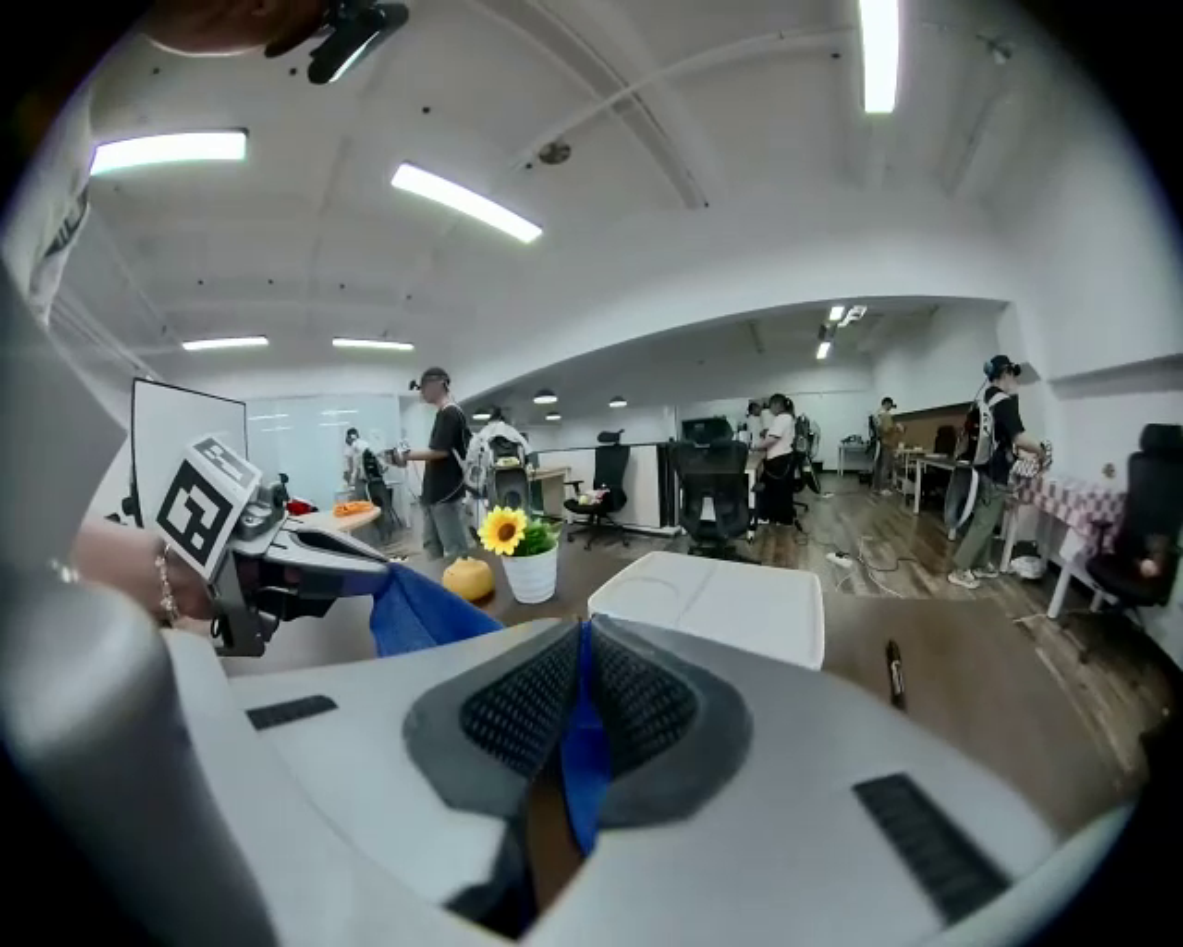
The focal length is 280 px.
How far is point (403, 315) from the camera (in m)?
3.736
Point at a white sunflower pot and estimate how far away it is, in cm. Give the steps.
Pixel: (531, 578)
Endpoints: (508, 582), (555, 572)
Apparent span = √((555 − 508)² + (582 − 572)²) = 48 px
Real span ≈ 8.7 cm
Distance = focal length × real span ÷ apparent span = 280 × 8.7 ÷ 48 = 50.8 cm
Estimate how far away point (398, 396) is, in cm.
438.8
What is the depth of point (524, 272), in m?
3.257
